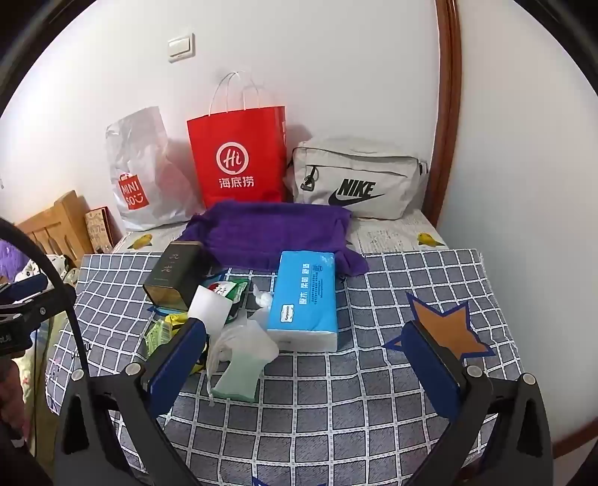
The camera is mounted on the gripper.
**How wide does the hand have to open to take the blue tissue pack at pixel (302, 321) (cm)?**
About 8.4 cm.

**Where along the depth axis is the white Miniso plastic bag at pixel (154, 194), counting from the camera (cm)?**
About 47.9 cm.

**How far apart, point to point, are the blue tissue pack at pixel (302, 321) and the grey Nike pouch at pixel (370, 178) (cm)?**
About 40.9 cm.

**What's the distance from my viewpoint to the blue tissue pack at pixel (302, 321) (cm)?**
About 27.8 cm.

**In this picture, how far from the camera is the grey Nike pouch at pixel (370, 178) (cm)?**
About 53.4 cm.

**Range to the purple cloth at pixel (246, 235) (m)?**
About 0.519 m.

